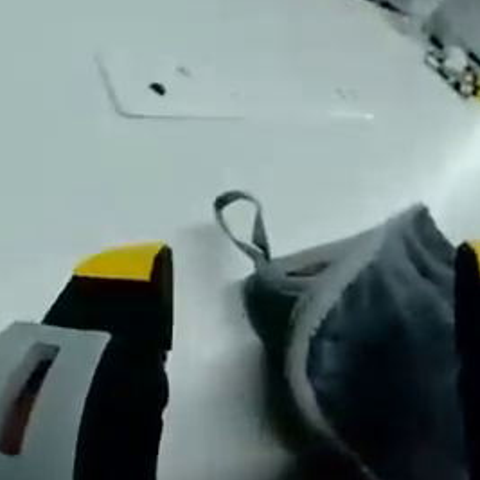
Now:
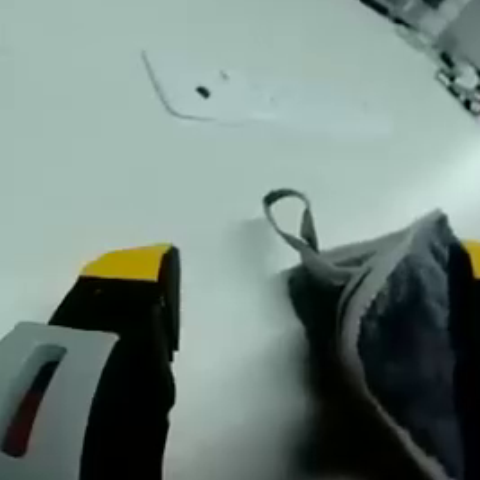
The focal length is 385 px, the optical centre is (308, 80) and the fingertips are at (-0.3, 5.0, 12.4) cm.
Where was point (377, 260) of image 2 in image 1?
[338, 266]
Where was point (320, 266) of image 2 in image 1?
[272, 276]
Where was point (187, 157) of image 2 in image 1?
[137, 160]
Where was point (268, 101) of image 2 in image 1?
[229, 97]
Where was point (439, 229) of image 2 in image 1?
[419, 225]
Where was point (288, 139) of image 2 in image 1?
[251, 135]
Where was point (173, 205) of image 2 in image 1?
[130, 209]
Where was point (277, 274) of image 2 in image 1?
[232, 283]
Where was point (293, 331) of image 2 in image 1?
[249, 345]
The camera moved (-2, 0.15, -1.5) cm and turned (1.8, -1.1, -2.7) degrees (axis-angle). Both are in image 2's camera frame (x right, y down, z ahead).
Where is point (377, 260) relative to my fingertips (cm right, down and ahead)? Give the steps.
In image 1: (338, 266)
Lens distortion: too large to triangulate
Estimated depth ≈ 13.7 cm
Right of the camera ≈ 2.7 cm
Down from the camera ≈ 7.0 cm
Offset = (right, down, depth) - fingertips = (2.7, 7.0, 13.7) - (-0.3, 5.0, 12.4) = (3.0, 2.0, 1.3) cm
Between the fingers? no
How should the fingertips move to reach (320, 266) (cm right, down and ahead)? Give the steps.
In image 1: (272, 276)
Lens distortion: too large to triangulate
Estimated depth ≈ 14.9 cm
Right of the camera ≈ 0.5 cm
Down from the camera ≈ 7.9 cm
Offset = (right, down, depth) - fingertips = (0.5, 7.9, 14.9) - (-0.3, 5.0, 12.4) = (0.8, 2.9, 2.5) cm
Between the fingers? no
